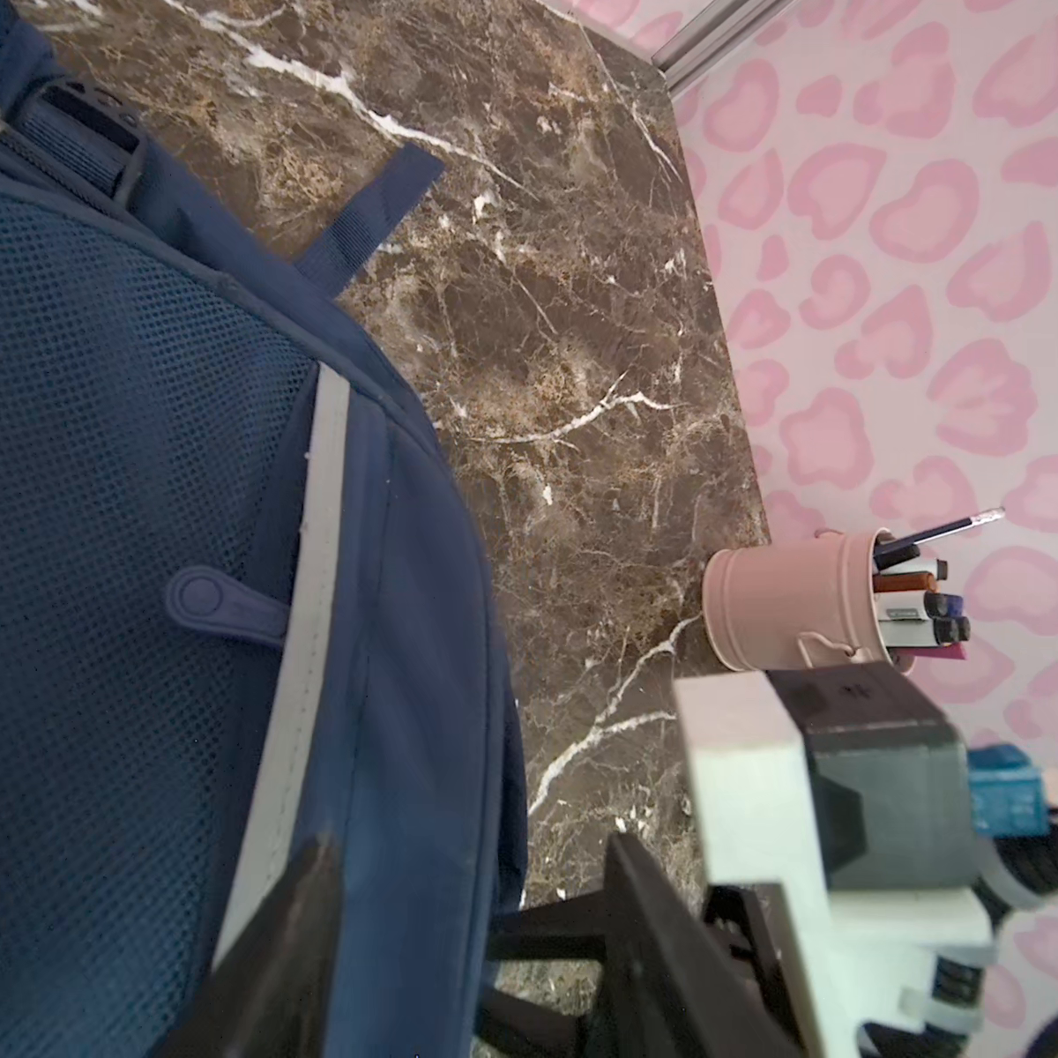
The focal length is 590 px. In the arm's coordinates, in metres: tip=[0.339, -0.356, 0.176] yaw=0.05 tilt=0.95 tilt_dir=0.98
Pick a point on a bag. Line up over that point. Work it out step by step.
Bag: at (70, 622)
Where the gripper would land: (295, 811)
Gap right in the image ≈ -0.050 m
Gap up in the image ≈ 0.038 m
Image right, in the arm's axes = (cos(yaw), sin(yaw)) = (cos(0.05), sin(0.05)) = (0.999, 0.050)
Image up, in the arm's axes = (-sin(yaw), cos(yaw)) = (-0.050, 0.999)
Move = gap right × image right + gap up × image up = -0.050 × (0.999, 0.050) + 0.038 × (-0.050, 0.999) = (-0.052, 0.035) m
New position = tip + move = (0.339, -0.356) + (-0.052, 0.035) = (0.287, -0.321) m
Distance to move = √((-0.052)² + 0.035²) = 0.063 m
Lined up before moving (within 0.02 m)? 0.063 ≥ 0.02, so no
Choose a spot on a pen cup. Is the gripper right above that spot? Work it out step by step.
Pen cup: at (787, 597)
Where the gripper would land: (295, 811)
Gap right in the image ≈ 0.374 m
Gap up in the image ≈ 0.080 m
Image right, in the arm's axes = (cos(yaw), sin(yaw)) = (cos(0.05), sin(0.05)) = (0.999, 0.050)
Image up, in the arm's axes = (-sin(yaw), cos(yaw)) = (-0.050, 0.999)
Move = gap right × image right + gap up × image up = 0.374 × (0.999, 0.050) + 0.080 × (-0.050, 0.999) = (0.370, 0.099) m
New position = tip + move = (0.339, -0.356) + (0.370, 0.099) = (0.709, -0.257) m
Distance to move = √(0.370² + 0.099²) = 0.383 m
Lined up (within 0.02 m)? 0.383 ≥ 0.02, so no
